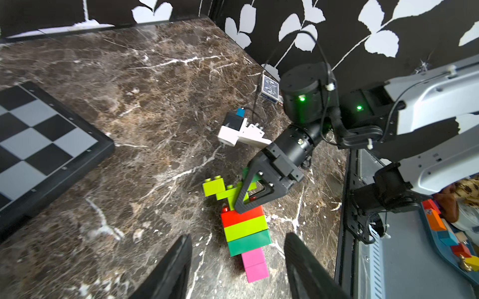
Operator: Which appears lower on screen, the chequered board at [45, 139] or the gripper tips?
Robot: the gripper tips
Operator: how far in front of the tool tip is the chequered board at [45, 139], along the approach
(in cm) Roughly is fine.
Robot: 13cm
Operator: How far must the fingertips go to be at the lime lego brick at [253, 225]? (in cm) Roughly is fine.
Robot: 17cm
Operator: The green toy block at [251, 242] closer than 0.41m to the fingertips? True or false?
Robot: true
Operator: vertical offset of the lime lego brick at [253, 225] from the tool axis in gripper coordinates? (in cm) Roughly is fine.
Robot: down: 13cm
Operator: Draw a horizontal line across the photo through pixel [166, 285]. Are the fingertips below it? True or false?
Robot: false
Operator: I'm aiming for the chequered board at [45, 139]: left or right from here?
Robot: left
